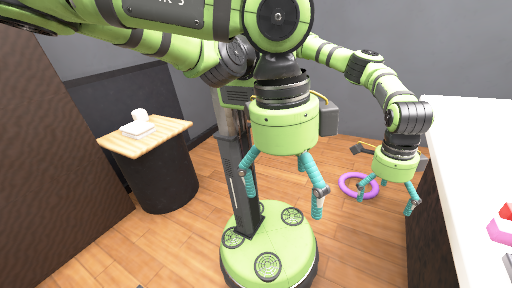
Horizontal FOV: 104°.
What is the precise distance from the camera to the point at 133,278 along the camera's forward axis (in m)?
1.227

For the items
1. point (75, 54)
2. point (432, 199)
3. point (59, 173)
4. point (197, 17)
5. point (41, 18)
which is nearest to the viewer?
point (197, 17)

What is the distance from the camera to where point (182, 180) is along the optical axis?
1617 millimetres

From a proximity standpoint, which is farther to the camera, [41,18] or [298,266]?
[298,266]

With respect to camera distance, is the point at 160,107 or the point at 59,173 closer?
the point at 59,173

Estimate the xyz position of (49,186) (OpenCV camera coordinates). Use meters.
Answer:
(-1.237, 0.255, 1.204)

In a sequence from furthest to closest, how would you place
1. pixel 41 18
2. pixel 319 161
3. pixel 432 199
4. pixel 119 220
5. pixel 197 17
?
pixel 319 161, pixel 119 220, pixel 432 199, pixel 41 18, pixel 197 17

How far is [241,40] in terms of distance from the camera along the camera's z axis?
46.4 cm

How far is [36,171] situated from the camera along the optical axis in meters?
1.143

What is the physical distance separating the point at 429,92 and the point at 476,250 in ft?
6.429

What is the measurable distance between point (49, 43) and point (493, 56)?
3158 mm

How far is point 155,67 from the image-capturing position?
6.340 feet

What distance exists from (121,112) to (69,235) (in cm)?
97.6

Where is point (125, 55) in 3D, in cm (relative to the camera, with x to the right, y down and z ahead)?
(-110.5, -74.9, 170.2)

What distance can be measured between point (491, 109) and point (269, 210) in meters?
1.160

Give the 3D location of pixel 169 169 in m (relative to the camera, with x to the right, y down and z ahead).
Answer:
(-0.645, 0.190, 1.499)

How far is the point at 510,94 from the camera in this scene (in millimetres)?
1582

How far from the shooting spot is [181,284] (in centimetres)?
117.1

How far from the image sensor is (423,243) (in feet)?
3.146

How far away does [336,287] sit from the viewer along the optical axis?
3.550 feet

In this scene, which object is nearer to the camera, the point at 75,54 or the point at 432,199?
the point at 432,199

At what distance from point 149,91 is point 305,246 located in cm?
186.6

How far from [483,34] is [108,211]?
3.114 metres
